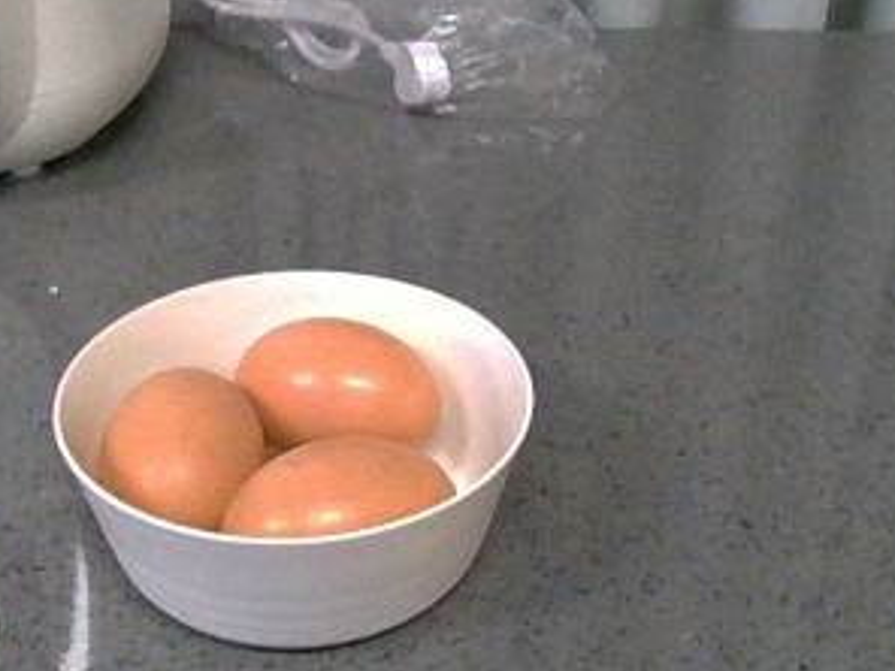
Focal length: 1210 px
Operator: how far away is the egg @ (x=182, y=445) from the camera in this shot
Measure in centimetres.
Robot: 30 centimetres
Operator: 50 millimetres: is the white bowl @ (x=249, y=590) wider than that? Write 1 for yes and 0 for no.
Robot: 1
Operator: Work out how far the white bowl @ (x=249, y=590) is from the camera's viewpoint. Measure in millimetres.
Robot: 271 millimetres
